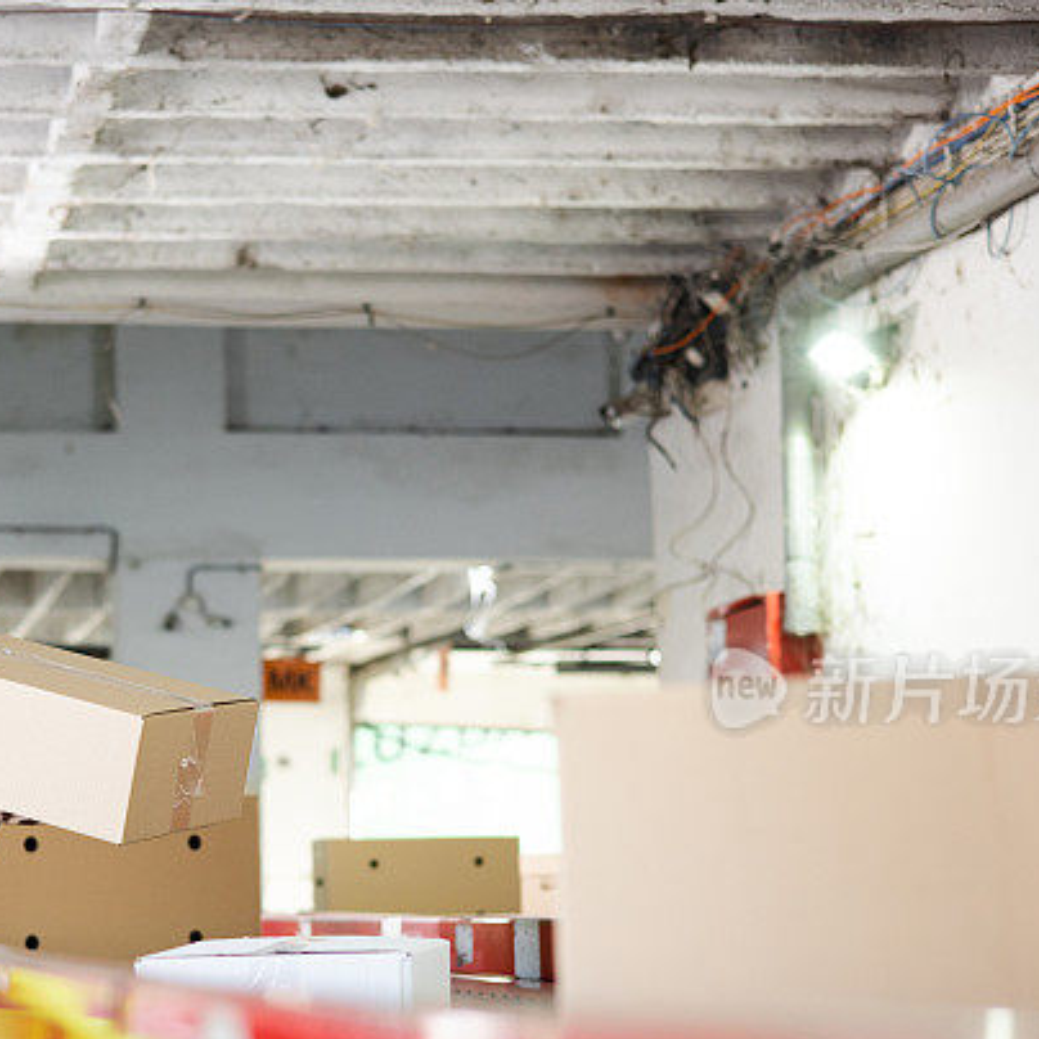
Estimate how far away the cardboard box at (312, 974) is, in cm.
201.6
